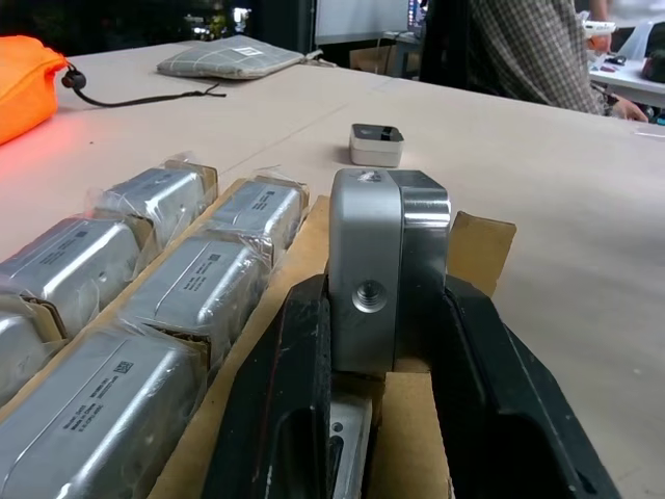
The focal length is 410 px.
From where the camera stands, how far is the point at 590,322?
0.194 metres

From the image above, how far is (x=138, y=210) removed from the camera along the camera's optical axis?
0.151m

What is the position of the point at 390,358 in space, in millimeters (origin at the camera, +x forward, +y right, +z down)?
(87, 12, 23)

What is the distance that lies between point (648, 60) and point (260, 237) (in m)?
1.341

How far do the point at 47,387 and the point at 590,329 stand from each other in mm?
210

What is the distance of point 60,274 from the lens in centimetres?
11.8

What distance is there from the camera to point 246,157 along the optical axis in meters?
0.324

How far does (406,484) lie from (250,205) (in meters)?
0.111

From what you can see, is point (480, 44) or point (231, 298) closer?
point (231, 298)

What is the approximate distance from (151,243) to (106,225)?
16 millimetres

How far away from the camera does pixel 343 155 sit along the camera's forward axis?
346mm

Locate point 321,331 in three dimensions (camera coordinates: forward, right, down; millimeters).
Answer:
(73, -2, 15)

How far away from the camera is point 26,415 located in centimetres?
8.3

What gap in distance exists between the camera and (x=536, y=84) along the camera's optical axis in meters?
0.825

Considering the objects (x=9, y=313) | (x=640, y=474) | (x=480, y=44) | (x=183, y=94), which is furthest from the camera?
(x=480, y=44)

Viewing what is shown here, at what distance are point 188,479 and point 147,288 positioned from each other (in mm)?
55

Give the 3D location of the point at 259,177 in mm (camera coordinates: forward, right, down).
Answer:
(184, -33, -32)

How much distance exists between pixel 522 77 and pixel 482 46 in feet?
0.348

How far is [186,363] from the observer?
0.097 m

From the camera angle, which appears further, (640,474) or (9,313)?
(640,474)

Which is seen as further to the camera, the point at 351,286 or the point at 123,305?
the point at 123,305

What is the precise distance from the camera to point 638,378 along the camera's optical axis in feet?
0.548

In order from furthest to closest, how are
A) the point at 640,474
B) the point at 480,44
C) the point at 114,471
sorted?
the point at 480,44, the point at 640,474, the point at 114,471
